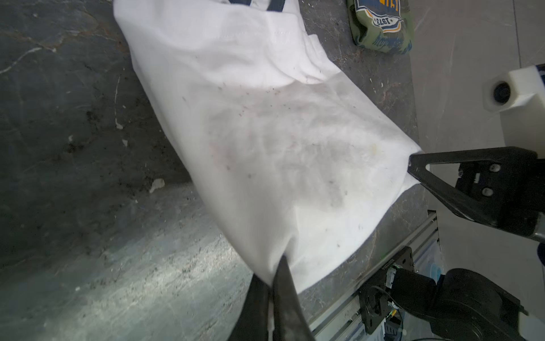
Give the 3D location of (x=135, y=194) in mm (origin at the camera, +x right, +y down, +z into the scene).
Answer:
(-110, 23, 152)

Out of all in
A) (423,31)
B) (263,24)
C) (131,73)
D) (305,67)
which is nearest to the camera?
(131,73)

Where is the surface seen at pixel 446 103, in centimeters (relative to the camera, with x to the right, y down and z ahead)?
(47.2, -15.3, 51.4)

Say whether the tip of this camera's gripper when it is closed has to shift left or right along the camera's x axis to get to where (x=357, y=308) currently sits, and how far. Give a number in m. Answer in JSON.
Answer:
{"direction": "right", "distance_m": 0.138}

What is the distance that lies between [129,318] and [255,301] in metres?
0.143

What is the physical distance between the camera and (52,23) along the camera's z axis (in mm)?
133

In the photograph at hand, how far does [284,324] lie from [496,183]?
0.706 feet

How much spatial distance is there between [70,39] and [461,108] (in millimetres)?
735

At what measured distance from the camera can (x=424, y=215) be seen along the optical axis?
1.637ft

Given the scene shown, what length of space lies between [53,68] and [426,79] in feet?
2.393

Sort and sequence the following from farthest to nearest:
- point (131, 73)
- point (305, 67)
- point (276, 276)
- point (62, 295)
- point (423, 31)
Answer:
1. point (423, 31)
2. point (305, 67)
3. point (131, 73)
4. point (62, 295)
5. point (276, 276)

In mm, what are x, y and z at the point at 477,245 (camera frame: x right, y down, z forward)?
(540, 198, 498)

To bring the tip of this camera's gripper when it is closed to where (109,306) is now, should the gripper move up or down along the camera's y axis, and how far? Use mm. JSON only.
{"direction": "down", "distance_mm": 46}

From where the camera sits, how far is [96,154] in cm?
14.1

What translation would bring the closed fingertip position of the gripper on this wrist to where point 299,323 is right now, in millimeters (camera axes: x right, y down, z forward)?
(10, -3, -33)

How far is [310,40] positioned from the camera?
28.5cm

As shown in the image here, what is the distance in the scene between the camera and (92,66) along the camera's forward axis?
14.3 centimetres

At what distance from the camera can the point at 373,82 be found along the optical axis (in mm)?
395

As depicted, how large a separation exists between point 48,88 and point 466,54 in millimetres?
750

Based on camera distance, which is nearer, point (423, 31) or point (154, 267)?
point (154, 267)

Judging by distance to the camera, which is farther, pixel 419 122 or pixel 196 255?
pixel 419 122

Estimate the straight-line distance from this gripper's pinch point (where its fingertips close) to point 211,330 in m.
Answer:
0.137

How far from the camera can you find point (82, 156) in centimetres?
13.6

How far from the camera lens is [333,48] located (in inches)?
12.70

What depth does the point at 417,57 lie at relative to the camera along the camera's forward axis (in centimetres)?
54.4

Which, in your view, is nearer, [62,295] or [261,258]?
[261,258]

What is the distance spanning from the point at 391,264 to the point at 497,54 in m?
0.509
